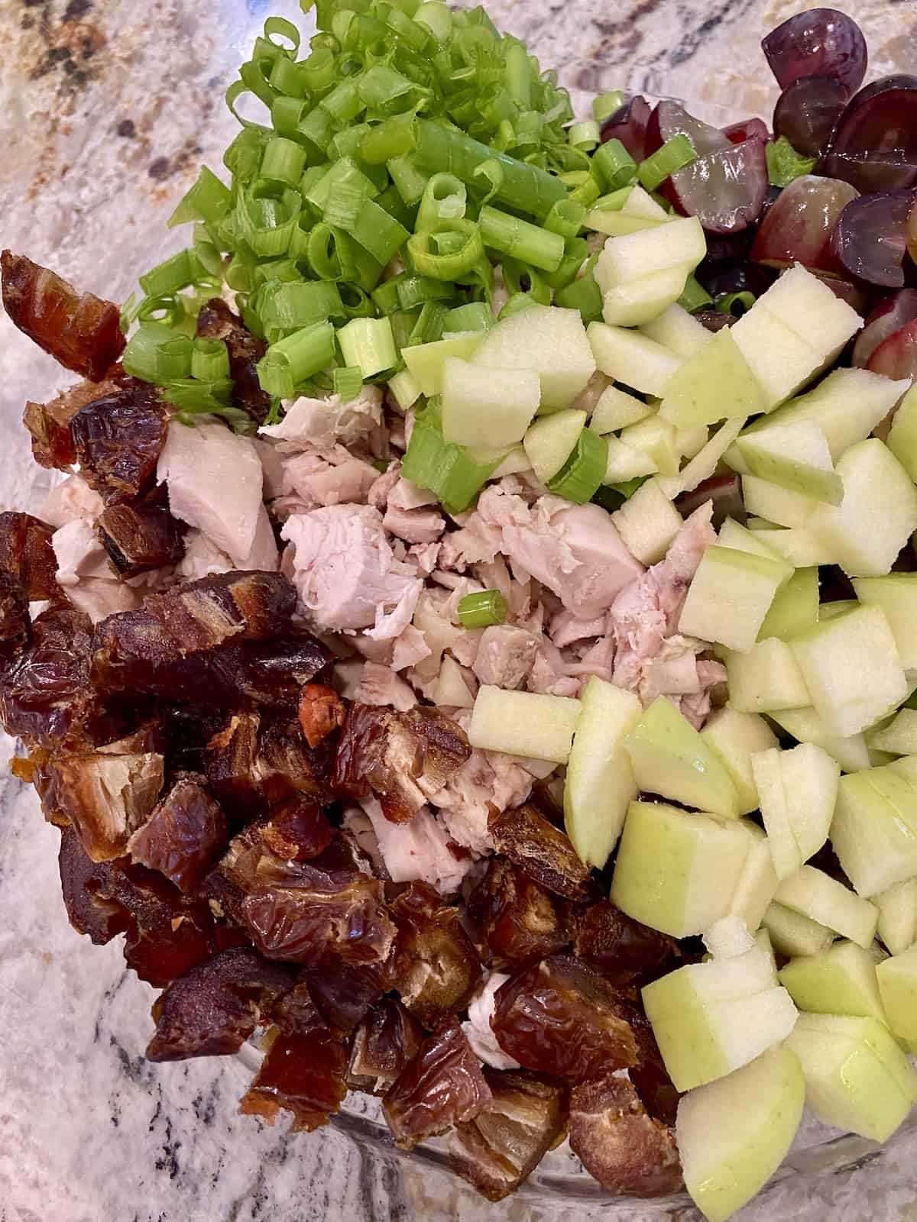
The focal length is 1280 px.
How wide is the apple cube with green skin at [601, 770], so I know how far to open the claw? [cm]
0.9 centimeters

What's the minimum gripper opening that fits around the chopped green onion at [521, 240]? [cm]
0.6 centimeters

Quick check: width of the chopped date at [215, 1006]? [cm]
1.3 centimeters

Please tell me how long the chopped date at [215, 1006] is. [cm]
2.3 centimeters

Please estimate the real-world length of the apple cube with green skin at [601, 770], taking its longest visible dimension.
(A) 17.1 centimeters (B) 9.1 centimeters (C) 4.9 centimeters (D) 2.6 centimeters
D

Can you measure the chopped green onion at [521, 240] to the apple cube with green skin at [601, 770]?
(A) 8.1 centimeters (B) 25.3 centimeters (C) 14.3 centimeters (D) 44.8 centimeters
A

